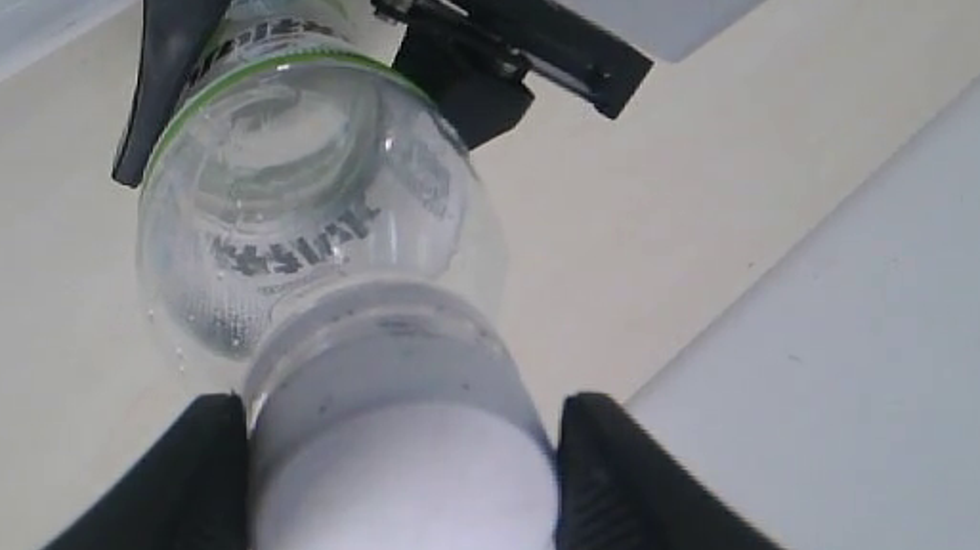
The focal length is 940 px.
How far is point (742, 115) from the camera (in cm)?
45.5
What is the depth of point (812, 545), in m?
0.412
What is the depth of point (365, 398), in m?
0.101
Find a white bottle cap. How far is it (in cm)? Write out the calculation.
Position in the image: (373, 411)
Edge pixels: (253, 465), (549, 455)
Size in pixels = sqrt((549 - 253)^2 + (465 - 455)^2) = 296 px
Physical size ≈ 3.3 cm
Depth = focal length * physical size / size in pixels = 940 * 3.3 / 296 = 10.5 cm
